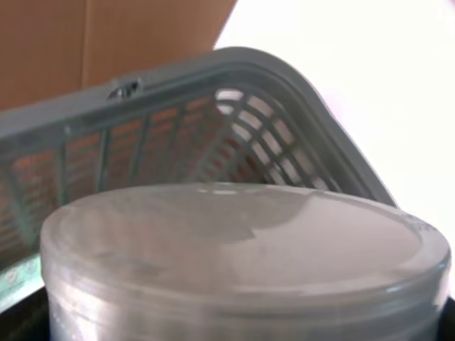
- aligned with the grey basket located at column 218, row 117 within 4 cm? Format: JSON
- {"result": false}
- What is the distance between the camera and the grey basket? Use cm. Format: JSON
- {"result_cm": 37.7}
